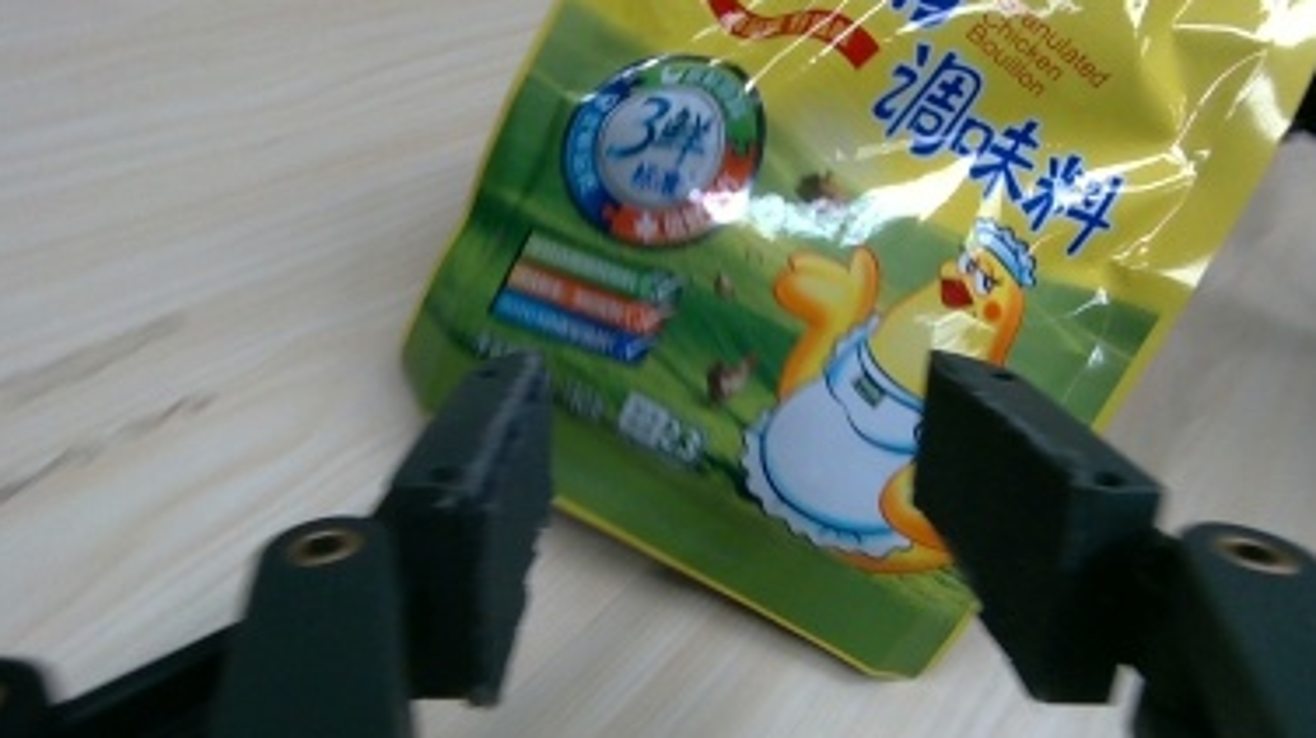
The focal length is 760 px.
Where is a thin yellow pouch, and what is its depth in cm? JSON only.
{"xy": [873, 152], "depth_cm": 16.5}
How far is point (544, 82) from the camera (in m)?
0.17
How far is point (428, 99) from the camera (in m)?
0.28
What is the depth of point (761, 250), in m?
0.16
